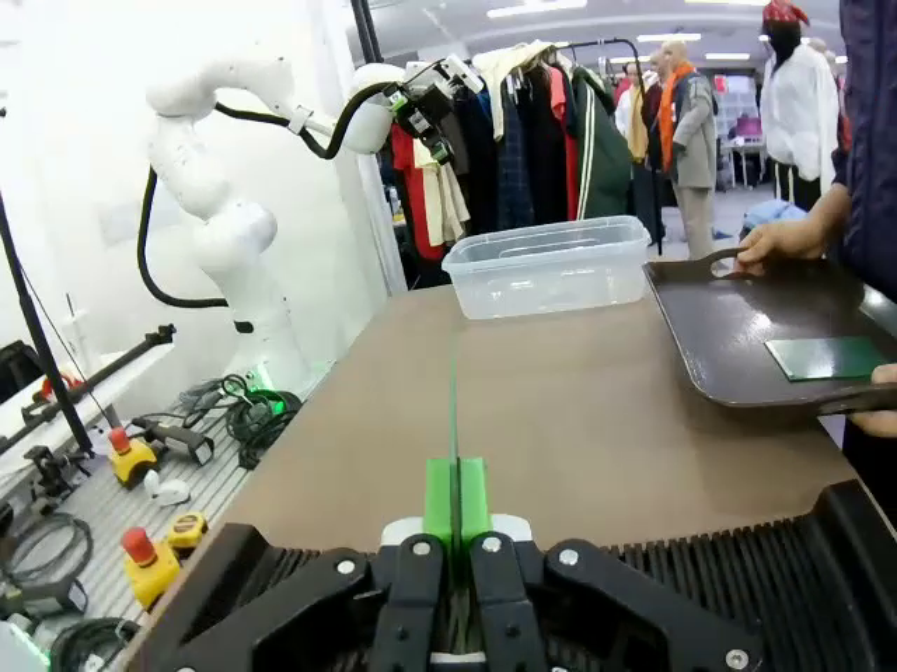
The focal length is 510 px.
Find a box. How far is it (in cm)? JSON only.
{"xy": [554, 268], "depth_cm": 73.5}
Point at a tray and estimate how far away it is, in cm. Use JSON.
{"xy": [743, 329], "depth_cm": 47.3}
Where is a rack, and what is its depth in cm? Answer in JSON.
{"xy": [729, 590], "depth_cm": 25.4}
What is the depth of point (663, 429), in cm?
45.3
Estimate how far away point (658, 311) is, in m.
0.71
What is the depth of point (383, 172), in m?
2.64
